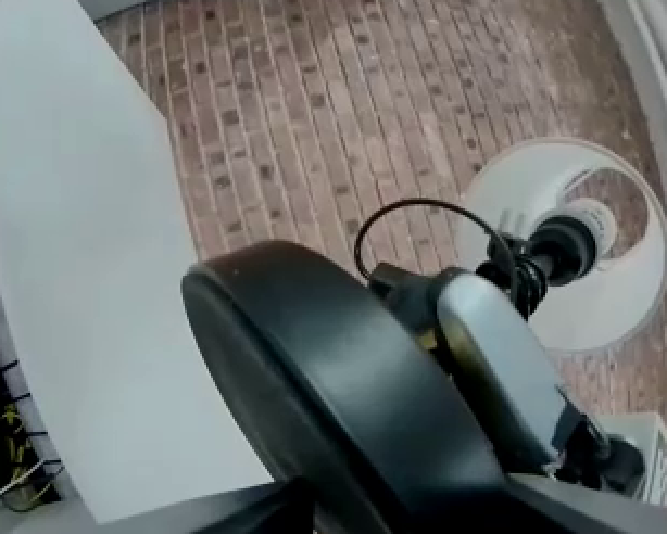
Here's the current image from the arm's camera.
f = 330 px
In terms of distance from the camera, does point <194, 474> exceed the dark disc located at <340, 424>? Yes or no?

yes

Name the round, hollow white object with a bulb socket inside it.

A lampshade

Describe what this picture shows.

A large black disc-shaped object and a silver and black jointed part are seen close up above a brick-patterned floor, with a white lampshade on the right and a plain white surface on the left.

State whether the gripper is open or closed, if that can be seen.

It isn't clear from this photo whether the gripper is open or closed.

